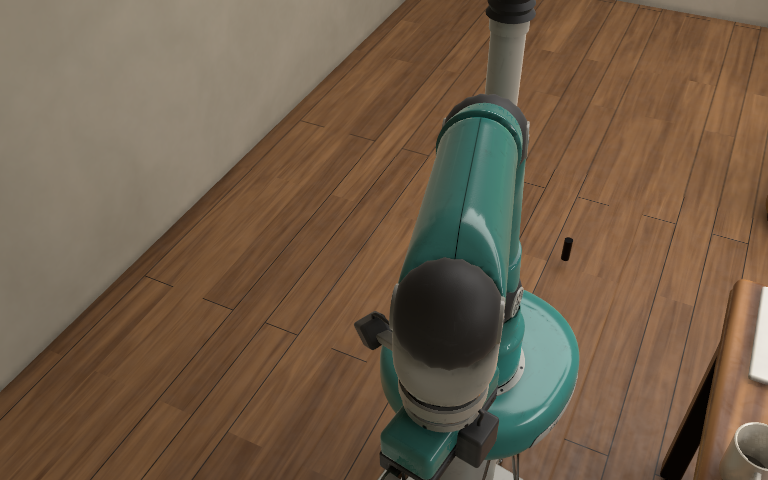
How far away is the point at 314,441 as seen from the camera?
7.000 feet

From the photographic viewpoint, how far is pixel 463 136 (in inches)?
26.60

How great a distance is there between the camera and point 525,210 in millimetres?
2870

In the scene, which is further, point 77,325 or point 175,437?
point 77,325

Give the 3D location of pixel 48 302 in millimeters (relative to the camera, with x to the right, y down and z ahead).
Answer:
(-1090, 203, 2356)

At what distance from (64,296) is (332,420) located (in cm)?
100.3

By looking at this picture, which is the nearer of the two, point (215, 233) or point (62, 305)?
point (62, 305)

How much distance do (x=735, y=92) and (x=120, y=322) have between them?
2.937 metres

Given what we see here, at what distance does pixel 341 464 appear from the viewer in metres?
2.078

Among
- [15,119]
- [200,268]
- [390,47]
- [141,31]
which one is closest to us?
[15,119]

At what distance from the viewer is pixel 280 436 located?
7.046 feet

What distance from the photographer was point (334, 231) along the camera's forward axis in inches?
110.17

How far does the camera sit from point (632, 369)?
7.555 feet

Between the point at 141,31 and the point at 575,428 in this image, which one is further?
the point at 141,31

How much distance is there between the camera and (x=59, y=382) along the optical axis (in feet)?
7.555

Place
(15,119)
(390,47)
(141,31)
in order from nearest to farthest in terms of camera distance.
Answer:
(15,119) < (141,31) < (390,47)

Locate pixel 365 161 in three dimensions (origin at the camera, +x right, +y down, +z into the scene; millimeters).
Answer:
(-80, -338, 3120)

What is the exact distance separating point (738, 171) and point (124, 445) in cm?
257.5

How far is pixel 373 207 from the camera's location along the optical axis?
2.898m

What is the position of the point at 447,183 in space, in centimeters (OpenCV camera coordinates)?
(5.2, -4.7, 59.8)

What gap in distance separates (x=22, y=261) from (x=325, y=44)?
6.094ft

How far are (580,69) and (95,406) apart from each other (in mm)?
2720

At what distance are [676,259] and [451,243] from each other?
235.9 cm
